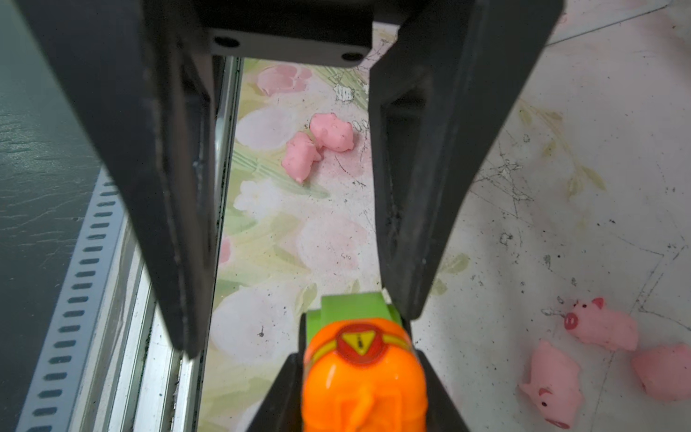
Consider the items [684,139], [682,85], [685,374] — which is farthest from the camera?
[682,85]

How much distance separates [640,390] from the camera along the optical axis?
0.784 ft

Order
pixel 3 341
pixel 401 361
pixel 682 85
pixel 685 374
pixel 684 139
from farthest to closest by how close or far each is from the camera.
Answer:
1. pixel 682 85
2. pixel 684 139
3. pixel 3 341
4. pixel 685 374
5. pixel 401 361

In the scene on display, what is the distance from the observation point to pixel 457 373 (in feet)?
0.826

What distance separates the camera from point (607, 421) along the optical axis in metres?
0.234

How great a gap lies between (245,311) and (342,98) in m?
0.236

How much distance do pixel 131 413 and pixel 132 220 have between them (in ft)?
0.910

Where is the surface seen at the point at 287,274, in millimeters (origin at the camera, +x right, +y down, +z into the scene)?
(-52, 48, 289)

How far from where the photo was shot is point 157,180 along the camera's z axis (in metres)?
0.055

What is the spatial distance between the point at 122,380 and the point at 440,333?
0.849ft

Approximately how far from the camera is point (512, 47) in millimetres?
59

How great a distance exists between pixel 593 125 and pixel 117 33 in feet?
1.366

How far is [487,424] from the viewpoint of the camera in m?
0.239

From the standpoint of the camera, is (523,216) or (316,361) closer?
(316,361)

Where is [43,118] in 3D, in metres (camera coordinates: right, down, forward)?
(-0.359, -0.109, 0.371)

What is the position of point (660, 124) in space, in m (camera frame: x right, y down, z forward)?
(0.335, -0.091, 0.320)

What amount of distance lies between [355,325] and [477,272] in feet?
0.783

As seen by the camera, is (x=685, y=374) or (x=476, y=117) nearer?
(x=476, y=117)

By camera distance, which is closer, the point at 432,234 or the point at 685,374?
the point at 432,234

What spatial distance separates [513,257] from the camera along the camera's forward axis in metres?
0.281

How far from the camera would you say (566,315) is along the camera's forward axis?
0.822ft

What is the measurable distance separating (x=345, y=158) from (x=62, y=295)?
0.934 ft

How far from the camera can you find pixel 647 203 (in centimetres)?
29.1
